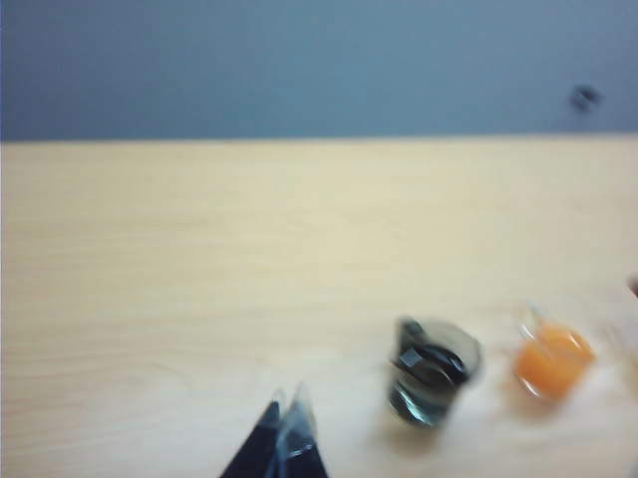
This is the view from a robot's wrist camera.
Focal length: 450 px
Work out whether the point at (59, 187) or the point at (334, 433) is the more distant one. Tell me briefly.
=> Farther: the point at (59, 187)
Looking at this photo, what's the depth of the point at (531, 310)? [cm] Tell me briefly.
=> Roughly 44.0 cm from the viewpoint.
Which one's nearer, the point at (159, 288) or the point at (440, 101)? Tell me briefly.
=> The point at (159, 288) is in front.
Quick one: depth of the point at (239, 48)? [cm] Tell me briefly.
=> The camera is 130.1 cm from the point at (239, 48).
